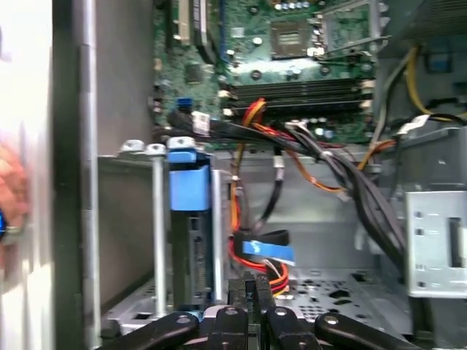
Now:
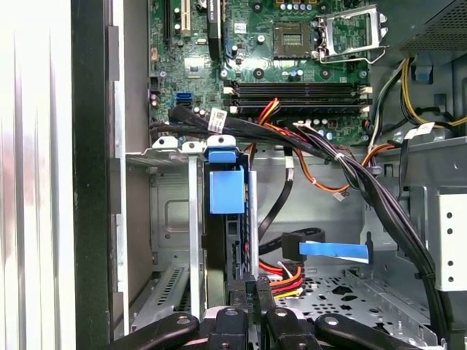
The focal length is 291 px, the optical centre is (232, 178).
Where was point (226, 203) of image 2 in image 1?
[186, 200]
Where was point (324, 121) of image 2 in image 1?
[322, 119]
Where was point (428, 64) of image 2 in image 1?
[444, 51]
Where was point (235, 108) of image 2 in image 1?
[229, 110]
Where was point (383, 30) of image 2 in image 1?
[384, 19]
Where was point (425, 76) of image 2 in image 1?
[442, 65]
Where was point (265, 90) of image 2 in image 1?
[262, 91]
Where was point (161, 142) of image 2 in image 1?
[129, 145]
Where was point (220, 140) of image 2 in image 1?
[180, 141]
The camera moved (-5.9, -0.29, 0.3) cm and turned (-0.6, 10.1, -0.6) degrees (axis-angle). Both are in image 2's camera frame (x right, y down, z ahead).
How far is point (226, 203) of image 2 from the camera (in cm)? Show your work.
Same point in image 1: (186, 200)
Lens distortion: small
With the camera's turn undone = (186, 200) rotated by (0.6, -10.1, 0.6) degrees = (131, 197)
Parallax in x = 131 - 226 = -95 px
Pixels from centre = 131 - 232 = -101 px
Depth = (focal length * move right - pixels from centre * move ahead) / parallax = (291 * (-5.9) - (-101) * 0.3) / (-95) = (-1716.9 - (-30.3)) / (-95) = -1686.6 / (-95) = 17.8 cm
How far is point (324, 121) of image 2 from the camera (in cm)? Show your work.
Same point in image 1: (322, 119)
Lens distortion: small
With the camera's turn undone = (322, 119) rotated by (0.6, -10.1, 0.6) degrees = (269, 119)
Parallax in x = 269 - 324 = -55 px
Pixels from centre = 269 - 232 = 37 px
Depth = (focal length * move right - pixels from centre * move ahead) / parallax = (291 * (-5.9) - 37 * 0.3) / (-55) = (-1716.9 - 11.1) / (-55) = -1728 / (-55) = 31.4 cm
